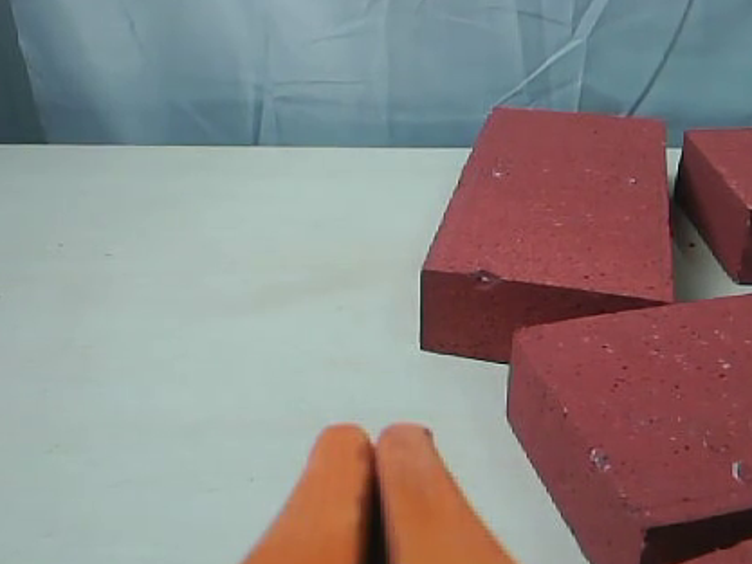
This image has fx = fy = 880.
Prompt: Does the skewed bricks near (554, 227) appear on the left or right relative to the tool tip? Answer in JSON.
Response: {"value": "right"}

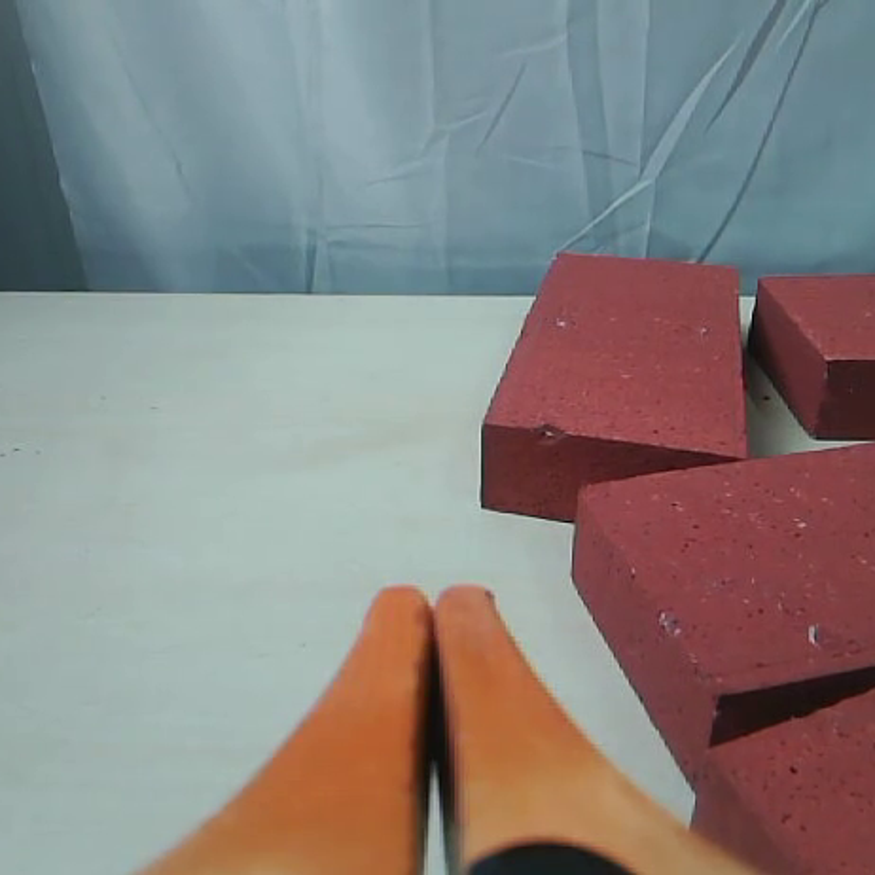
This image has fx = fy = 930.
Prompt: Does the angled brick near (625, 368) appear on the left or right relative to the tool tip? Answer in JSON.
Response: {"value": "right"}

